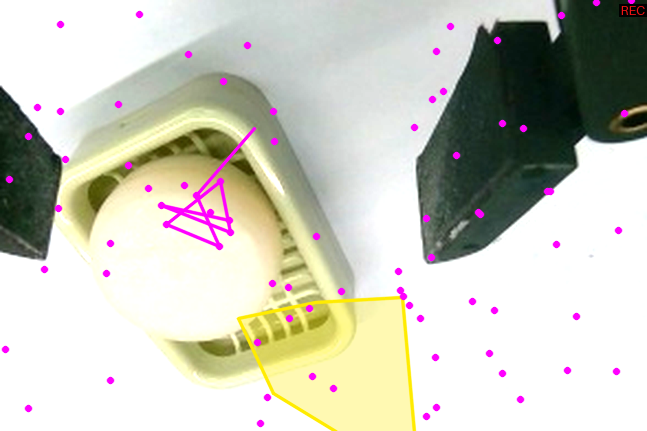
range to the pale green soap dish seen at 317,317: 21 cm
